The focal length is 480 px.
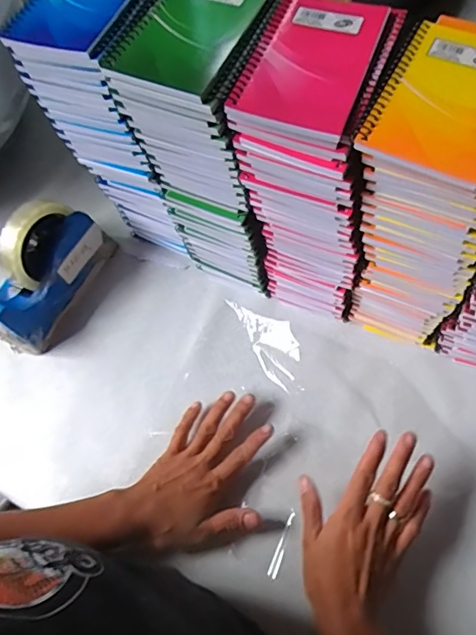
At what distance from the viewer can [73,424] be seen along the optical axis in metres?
0.551

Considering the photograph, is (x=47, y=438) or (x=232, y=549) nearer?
(x=232, y=549)

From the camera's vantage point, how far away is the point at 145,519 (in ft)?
1.466

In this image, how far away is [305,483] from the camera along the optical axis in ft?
1.450

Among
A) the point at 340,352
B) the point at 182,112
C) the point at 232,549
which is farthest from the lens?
the point at 340,352

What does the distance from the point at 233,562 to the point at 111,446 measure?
174mm

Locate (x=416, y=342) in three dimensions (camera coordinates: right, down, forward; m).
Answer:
(0.199, 0.027, 0.517)

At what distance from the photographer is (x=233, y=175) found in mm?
397

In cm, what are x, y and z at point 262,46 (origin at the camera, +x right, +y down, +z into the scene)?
(1.9, -19.3, 33.7)

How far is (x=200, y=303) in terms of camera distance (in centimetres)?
57.9

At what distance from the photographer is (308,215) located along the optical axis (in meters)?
0.390

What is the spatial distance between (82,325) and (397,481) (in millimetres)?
392

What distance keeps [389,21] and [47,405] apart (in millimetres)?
501

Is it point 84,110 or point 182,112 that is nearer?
point 182,112

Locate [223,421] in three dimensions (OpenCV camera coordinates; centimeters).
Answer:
(-1.1, 10.4, 49.9)

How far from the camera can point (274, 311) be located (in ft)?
1.862

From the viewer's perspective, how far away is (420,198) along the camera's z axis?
32.4cm

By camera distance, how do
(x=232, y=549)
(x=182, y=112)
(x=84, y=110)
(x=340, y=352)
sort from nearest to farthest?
(x=182, y=112), (x=84, y=110), (x=232, y=549), (x=340, y=352)

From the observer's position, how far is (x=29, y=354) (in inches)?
23.05

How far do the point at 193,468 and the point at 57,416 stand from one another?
17.5 centimetres

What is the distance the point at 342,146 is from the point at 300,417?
0.297 metres

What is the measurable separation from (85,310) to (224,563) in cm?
32.1

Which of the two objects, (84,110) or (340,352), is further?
(340,352)
